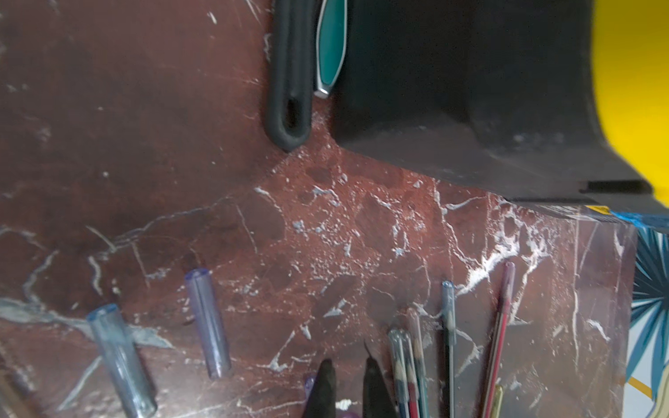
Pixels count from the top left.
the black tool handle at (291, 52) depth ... 0.148 m
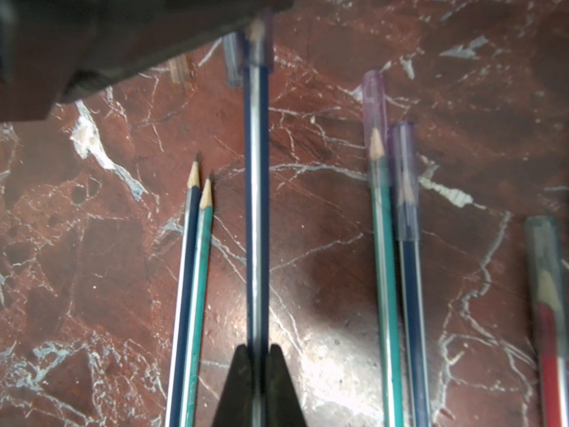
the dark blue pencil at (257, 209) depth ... 0.088 m
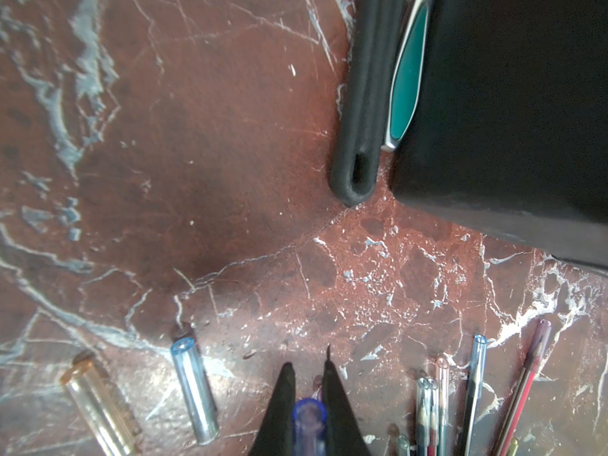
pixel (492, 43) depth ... 0.105 m
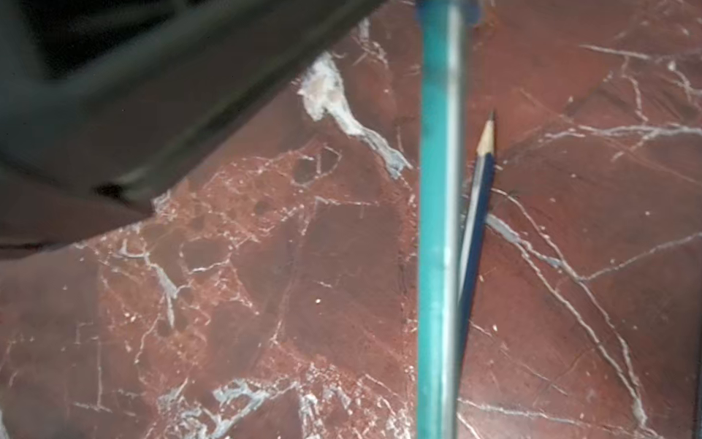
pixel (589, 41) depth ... 0.176 m
